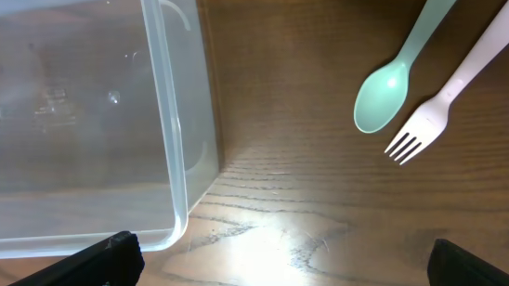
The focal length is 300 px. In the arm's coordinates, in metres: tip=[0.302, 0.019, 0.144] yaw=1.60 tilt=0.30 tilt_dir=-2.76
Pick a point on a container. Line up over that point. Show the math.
Container: pixel (102, 168)
Where the gripper would land: (301, 164)
Gap right in the image ≈ -0.179 m
Gap up in the image ≈ -0.008 m
Image right, in the arm's axes = (cos(yaw), sin(yaw)) = (cos(1.60), sin(1.60)) = (-0.029, 1.000)
Image up, in the arm's axes = (-sin(yaw), cos(yaw)) = (-1.000, -0.029)
Move = gap right · image right + gap up · image up = -0.179 · (-0.029, 1.000) + (-0.008) · (-1.000, -0.029) = (0.013, -0.179) m
Goal = tip + move = (0.302, 0.019) + (0.013, -0.179) = (0.315, -0.160) m
Distance to move = √(0.013² + (-0.179)²) = 0.179 m
Lined up before the move (within 0.02 m)? 0.179 ≥ 0.02, so no
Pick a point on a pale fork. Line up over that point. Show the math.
Pale fork: pixel (424, 127)
Where the gripper would land: (301, 164)
Gap right in the image ≈ 0.092 m
Gap up in the image ≈ 0.032 m
Image right, in the arm's axes = (cos(yaw), sin(yaw)) = (cos(1.60), sin(1.60)) = (-0.029, 1.000)
Image up, in the arm's axes = (-sin(yaw), cos(yaw)) = (-1.000, -0.029)
Move = gap right · image right + gap up · image up = 0.092 · (-0.029, 1.000) + 0.032 · (-1.000, -0.029) = (-0.035, 0.091) m
Goal = tip + move = (0.302, 0.019) + (-0.035, 0.091) = (0.267, 0.110) m
Distance to move = √((-0.035)² + 0.091²) = 0.097 m
Lined up before the move (within 0.02 m)? 0.097 ≥ 0.02, so no
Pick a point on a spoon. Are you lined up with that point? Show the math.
Spoon: pixel (383, 90)
Where the gripper would land: (301, 164)
Gap right in the image ≈ 0.060 m
Gap up in the image ≈ 0.060 m
Image right, in the arm's axes = (cos(yaw), sin(yaw)) = (cos(1.60), sin(1.60)) = (-0.029, 1.000)
Image up, in the arm's axes = (-sin(yaw), cos(yaw)) = (-1.000, -0.029)
Move = gap right · image right + gap up · image up = 0.060 · (-0.029, 1.000) + 0.060 · (-1.000, -0.029) = (-0.062, 0.058) m
Goal = tip + move = (0.302, 0.019) + (-0.062, 0.058) = (0.240, 0.077) m
Distance to move = √((-0.062)² + 0.058²) = 0.085 m
Lined up (within 0.02 m)? 0.085 ≥ 0.02, so no
